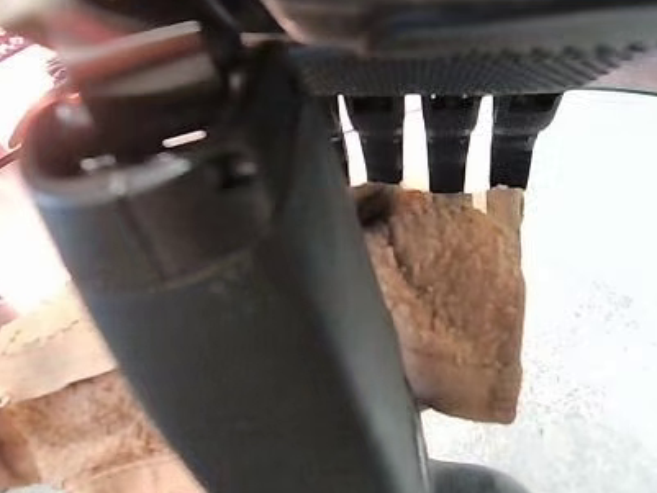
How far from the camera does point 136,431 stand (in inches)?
5.87

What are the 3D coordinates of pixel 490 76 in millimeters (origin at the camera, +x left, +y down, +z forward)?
(-24, -25, 70)

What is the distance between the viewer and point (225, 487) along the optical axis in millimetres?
80

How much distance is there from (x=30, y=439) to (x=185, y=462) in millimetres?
109

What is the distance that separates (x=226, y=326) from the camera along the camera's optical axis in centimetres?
6.4

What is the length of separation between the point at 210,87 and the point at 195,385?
0.038 metres

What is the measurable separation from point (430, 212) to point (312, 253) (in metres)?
0.060

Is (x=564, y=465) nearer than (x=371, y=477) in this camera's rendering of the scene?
No

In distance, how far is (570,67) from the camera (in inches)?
2.58

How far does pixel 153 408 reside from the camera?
0.071 meters

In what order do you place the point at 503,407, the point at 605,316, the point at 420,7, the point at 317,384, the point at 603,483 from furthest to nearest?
the point at 605,316 → the point at 603,483 → the point at 503,407 → the point at 317,384 → the point at 420,7

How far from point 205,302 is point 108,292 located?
0.42 inches

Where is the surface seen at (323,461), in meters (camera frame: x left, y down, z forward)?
(0.000, 0.033, 0.078)

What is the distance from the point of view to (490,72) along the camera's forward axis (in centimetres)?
6.8

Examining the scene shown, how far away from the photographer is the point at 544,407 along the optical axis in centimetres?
49.5

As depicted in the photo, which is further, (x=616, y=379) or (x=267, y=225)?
(x=616, y=379)

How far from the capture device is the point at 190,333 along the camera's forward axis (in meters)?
0.064
